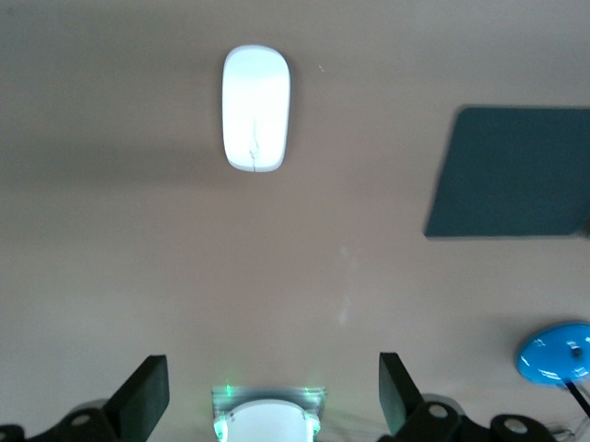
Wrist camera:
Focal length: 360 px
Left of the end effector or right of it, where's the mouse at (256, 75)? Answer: left
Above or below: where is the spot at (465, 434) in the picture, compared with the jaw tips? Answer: below
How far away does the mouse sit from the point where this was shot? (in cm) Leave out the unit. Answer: 31.6
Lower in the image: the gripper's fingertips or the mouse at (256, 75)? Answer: the gripper's fingertips
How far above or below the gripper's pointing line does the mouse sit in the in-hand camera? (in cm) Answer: up 18.1
